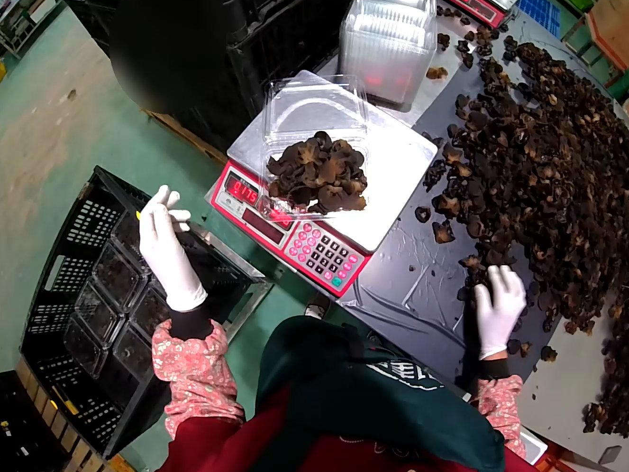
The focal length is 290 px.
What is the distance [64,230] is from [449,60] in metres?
1.040

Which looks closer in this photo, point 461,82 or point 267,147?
point 267,147

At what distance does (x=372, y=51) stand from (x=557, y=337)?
0.754m

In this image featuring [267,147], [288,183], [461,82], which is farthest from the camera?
[461,82]

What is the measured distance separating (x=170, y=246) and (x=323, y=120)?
31.5cm

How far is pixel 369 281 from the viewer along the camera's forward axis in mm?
527

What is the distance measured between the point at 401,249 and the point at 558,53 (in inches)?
38.45

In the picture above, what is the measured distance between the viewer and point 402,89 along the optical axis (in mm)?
522

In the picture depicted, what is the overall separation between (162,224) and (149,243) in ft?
0.093

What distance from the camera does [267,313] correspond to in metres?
1.279

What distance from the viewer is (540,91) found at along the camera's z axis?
0.559 m

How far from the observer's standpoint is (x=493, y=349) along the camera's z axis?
1.330 ft

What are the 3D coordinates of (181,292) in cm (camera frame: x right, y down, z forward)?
(-15.7, 6.7, 31.3)

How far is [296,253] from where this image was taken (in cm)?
49.1

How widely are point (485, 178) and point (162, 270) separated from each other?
1.948 feet

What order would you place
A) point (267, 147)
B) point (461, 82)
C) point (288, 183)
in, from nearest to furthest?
point (288, 183), point (267, 147), point (461, 82)

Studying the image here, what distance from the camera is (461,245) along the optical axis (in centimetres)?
52.7

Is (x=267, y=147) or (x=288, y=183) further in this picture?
(x=267, y=147)

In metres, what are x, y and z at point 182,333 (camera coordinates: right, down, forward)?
(-0.162, 0.119, 0.317)

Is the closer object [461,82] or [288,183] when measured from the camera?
[288,183]

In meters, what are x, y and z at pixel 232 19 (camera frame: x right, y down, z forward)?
(-0.117, -0.299, 0.309)

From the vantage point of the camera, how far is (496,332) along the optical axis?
1.343ft

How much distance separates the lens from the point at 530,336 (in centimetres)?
48.7
